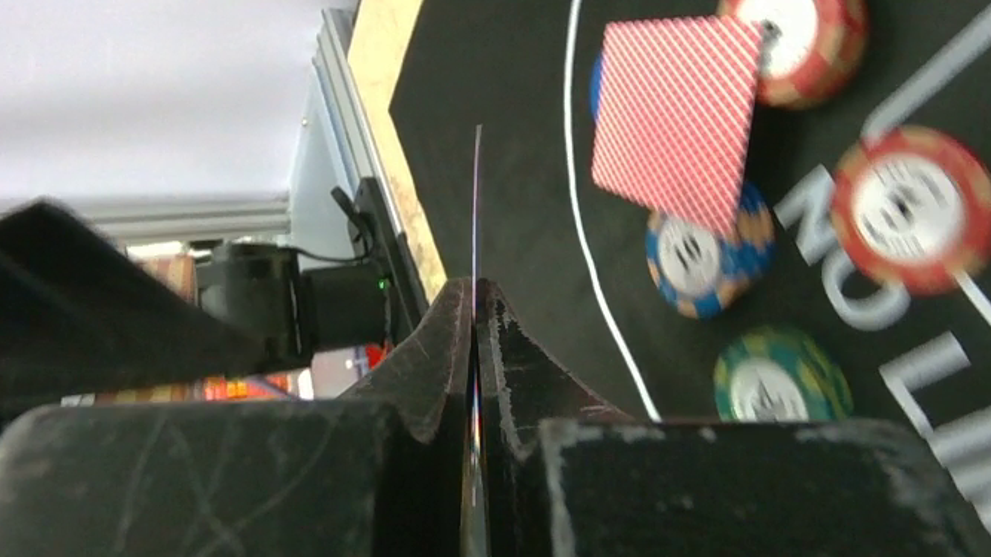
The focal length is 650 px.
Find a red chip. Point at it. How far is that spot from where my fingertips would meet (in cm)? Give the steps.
Where the fingertips would meet: pixel (473, 328), depth ≈ 14.8 cm
Red chip: pixel (917, 211), depth ≈ 15.9 cm
Ahead = object depth - fingertip depth = 15.9 - 14.8 = 1.1 cm
Right of the fingertips ≈ 11.0 cm
Down from the fingertips ≈ -2.7 cm
Straight-line distance = √(ahead² + right² + down²) = √(1.1² + 11.0² + (-2.7)²) = 11.4 cm
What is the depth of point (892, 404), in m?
0.17
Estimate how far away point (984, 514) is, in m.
0.15
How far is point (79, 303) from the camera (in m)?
0.17
